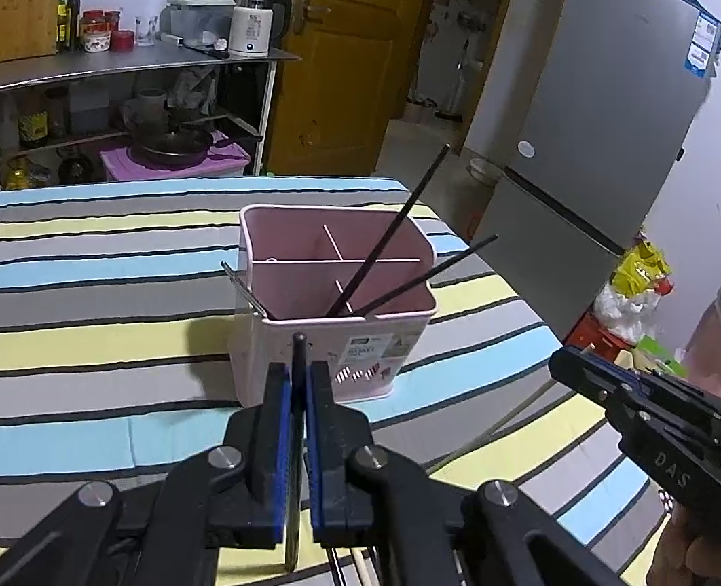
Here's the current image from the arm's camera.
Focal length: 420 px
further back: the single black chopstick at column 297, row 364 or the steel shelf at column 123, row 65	the steel shelf
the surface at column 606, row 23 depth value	33.4 inches
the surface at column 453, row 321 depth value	19.1 inches
